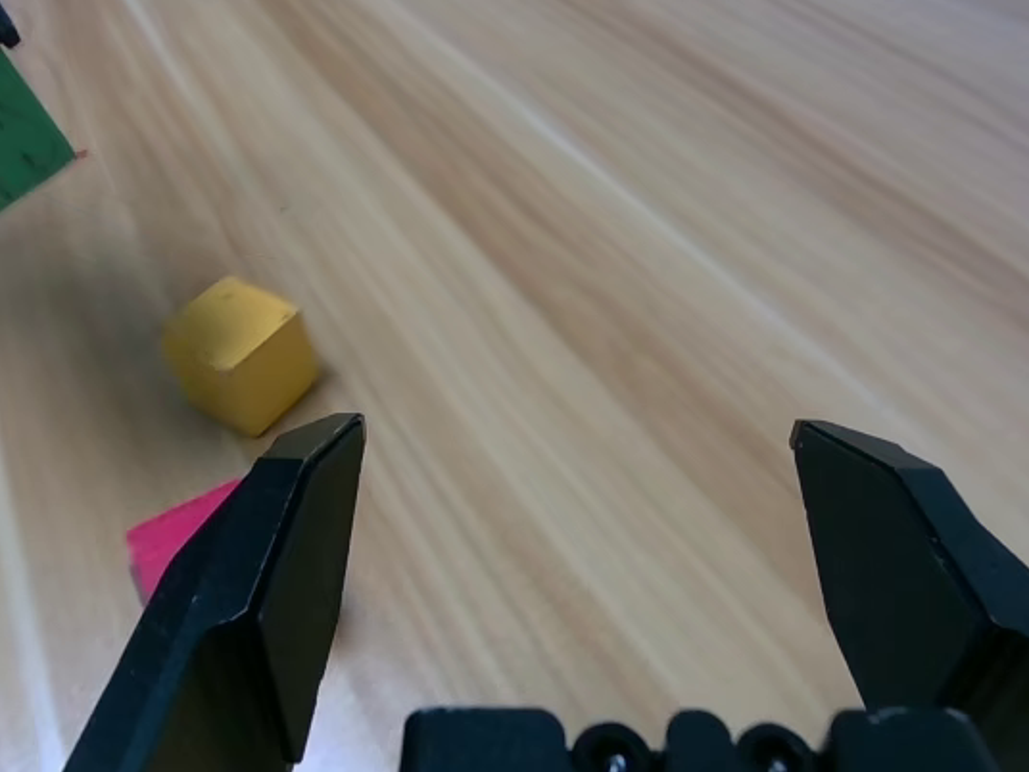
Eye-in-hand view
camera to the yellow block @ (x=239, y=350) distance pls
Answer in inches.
That's 10.7 in.
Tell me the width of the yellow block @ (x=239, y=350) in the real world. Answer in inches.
Just about 2.1 in.
